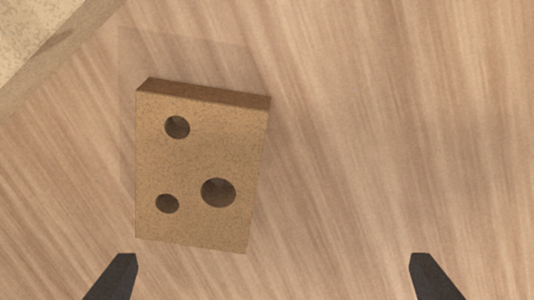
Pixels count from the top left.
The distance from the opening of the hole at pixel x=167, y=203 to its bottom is 1.3 cm.
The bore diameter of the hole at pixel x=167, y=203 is 1.1 cm.
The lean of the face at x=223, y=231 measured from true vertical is 90°.
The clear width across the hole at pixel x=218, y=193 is 1.6 cm.
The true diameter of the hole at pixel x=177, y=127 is 1.1 cm.
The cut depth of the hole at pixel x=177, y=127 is 1.2 cm.
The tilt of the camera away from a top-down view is 27°.
